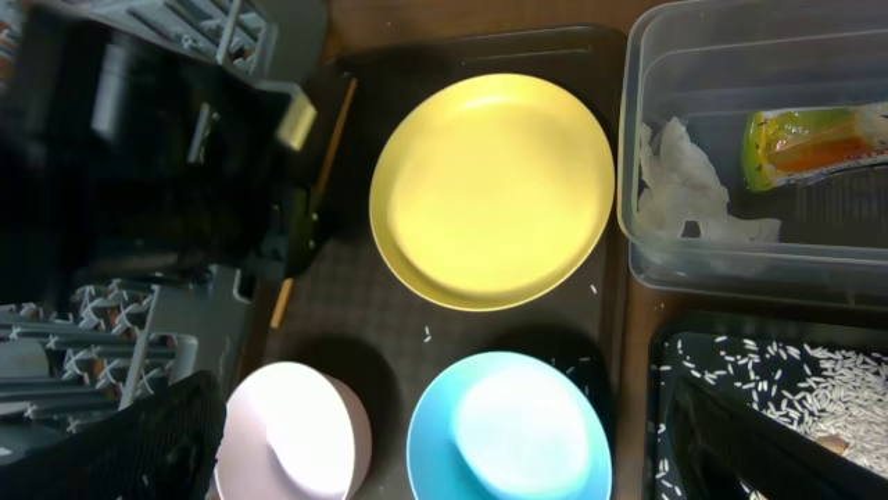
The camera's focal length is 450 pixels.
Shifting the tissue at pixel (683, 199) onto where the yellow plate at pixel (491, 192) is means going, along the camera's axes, 4 inches to the left, 0 inches up and 3 inches forward.
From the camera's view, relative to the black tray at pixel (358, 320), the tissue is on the right.
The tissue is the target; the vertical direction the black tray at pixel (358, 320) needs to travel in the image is up.
